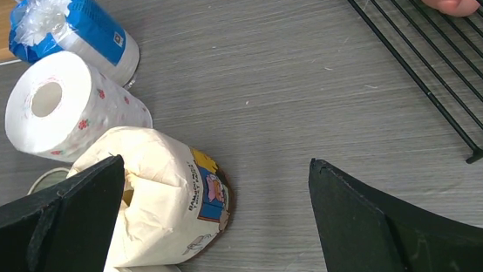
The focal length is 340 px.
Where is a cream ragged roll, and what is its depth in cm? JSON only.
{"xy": [177, 200], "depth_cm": 25.7}
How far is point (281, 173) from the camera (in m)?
0.350
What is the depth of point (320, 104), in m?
0.359
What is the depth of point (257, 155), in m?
0.364
